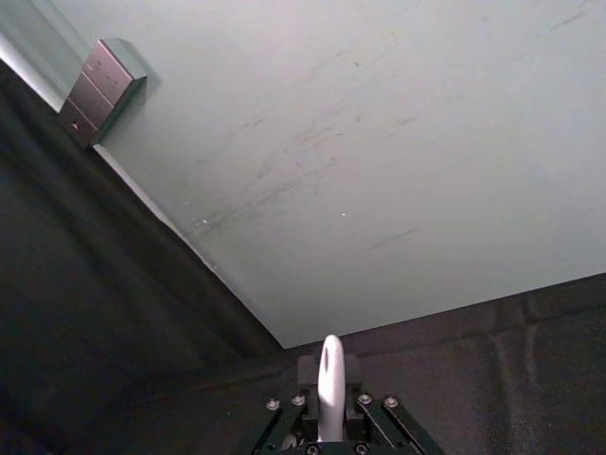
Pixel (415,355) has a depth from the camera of 356 mm.
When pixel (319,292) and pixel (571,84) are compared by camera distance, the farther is pixel (319,292).
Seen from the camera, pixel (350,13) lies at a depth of 540 mm.
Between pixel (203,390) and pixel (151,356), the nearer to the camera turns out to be pixel (203,390).
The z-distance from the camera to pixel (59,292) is 814 mm.
